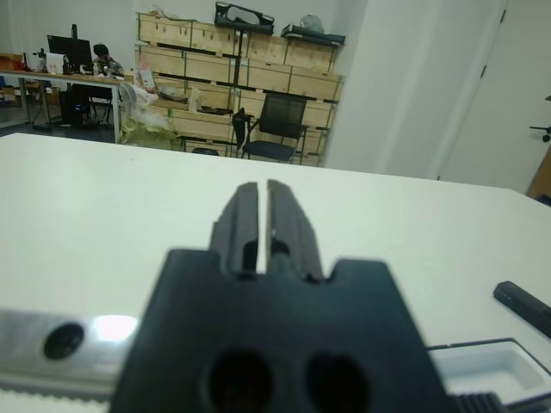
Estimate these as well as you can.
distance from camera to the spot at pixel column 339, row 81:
274cm
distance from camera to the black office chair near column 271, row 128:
258cm
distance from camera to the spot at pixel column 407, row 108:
269cm
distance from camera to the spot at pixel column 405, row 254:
34cm
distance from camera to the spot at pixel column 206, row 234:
31cm
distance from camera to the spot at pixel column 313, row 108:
284cm
